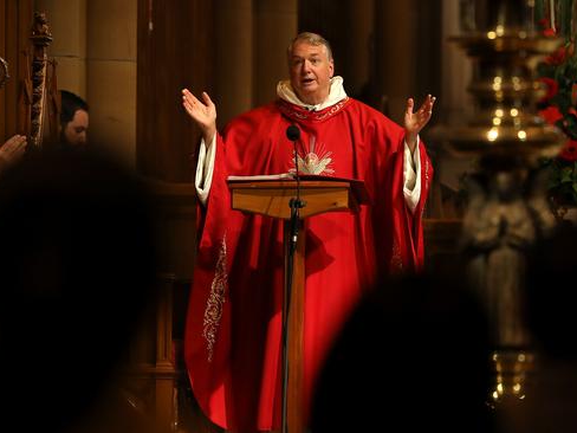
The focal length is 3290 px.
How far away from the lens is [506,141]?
4843mm

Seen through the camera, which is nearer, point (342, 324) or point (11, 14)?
point (342, 324)

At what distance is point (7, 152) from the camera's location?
12.5 metres

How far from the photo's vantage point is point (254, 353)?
1475 cm

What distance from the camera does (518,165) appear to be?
494 centimetres

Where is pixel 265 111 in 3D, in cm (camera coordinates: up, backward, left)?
(48, -1503, 11)

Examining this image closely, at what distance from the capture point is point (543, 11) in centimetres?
1903

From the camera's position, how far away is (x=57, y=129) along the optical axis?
14893 mm

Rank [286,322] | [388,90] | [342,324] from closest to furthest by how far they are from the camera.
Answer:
[342,324], [286,322], [388,90]

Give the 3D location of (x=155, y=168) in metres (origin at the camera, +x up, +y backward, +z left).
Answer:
(0.30, -20.30, 0.82)

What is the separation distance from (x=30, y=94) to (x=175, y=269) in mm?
2905

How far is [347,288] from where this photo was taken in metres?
14.7

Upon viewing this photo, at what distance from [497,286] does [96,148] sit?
106 cm

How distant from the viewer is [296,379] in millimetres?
13750

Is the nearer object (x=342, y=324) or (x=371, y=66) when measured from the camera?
(x=342, y=324)

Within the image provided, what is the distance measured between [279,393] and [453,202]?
848cm

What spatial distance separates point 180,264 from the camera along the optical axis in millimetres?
17439

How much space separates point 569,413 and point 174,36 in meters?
18.2

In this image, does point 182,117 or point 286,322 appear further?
point 182,117

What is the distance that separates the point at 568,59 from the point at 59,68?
401 centimetres

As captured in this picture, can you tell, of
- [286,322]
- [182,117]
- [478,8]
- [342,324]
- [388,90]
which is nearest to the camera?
[342,324]

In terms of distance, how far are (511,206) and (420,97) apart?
2463cm

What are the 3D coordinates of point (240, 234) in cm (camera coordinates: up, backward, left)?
(-8, -1477, 21)
